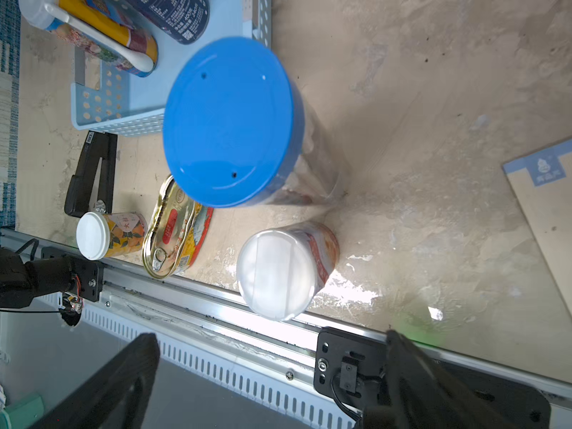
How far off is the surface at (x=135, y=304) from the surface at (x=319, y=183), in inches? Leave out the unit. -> 16.1
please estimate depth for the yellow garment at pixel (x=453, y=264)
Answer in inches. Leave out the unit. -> not in this picture
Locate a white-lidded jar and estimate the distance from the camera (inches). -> (x=278, y=271), 7.2 inches
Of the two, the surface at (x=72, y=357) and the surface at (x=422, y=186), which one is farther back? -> surface at (x=72, y=357)
